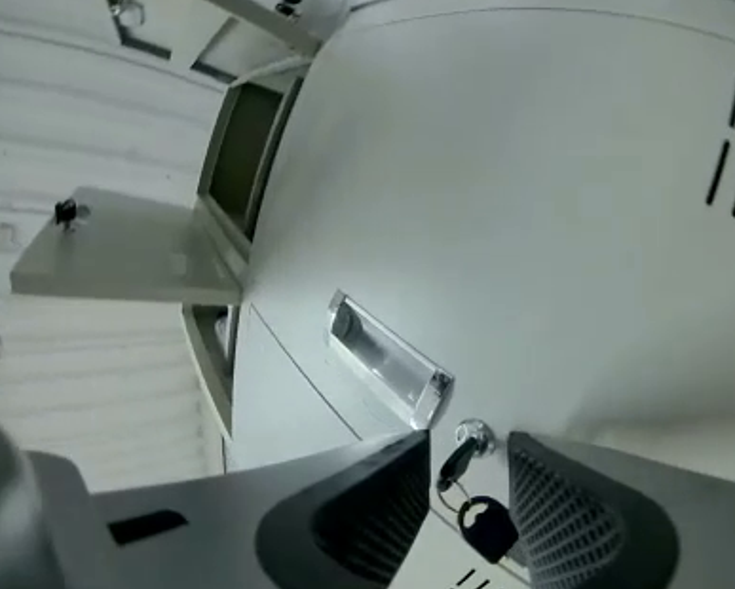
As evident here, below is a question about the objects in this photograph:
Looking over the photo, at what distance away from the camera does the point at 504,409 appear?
0.12 metres

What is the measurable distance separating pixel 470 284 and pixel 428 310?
2.9 centimetres

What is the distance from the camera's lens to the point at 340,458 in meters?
0.09

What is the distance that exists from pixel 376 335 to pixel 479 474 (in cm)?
10.1

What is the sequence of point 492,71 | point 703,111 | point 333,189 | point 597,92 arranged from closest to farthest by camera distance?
point 703,111 → point 597,92 → point 492,71 → point 333,189

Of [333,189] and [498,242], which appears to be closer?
[498,242]

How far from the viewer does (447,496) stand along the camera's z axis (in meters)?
0.14

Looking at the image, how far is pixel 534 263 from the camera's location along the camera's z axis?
109 mm

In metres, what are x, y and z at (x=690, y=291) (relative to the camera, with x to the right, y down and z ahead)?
(0.114, -0.001, 0.061)

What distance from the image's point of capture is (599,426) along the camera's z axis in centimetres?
8.6

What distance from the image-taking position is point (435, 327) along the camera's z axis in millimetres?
149

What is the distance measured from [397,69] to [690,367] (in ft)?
0.80

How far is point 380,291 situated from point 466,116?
0.11 metres

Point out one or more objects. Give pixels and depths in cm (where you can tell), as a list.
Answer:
- recessed handle [388, 354]: 17.6 cm
- key [456, 456]

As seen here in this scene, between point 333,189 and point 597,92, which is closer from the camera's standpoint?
point 597,92

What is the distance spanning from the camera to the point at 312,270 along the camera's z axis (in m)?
0.24

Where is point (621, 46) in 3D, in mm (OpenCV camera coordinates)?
(104, -119, 71)

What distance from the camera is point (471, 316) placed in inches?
5.23
